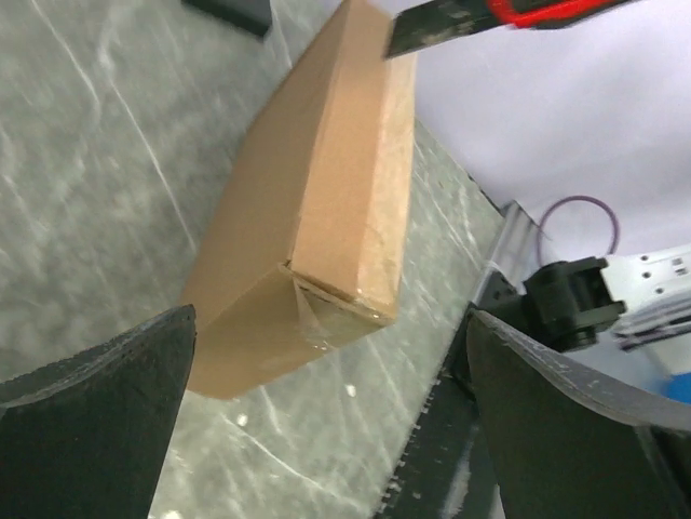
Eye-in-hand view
- the point at x=534, y=115 camera range: 26.8 inches
- the point at x=422, y=474 range from camera: 16.4 inches
- which farther the point at x=639, y=406 vs the point at x=421, y=108: The point at x=421, y=108
- camera-to-point at x=603, y=37 distance: 23.3 inches
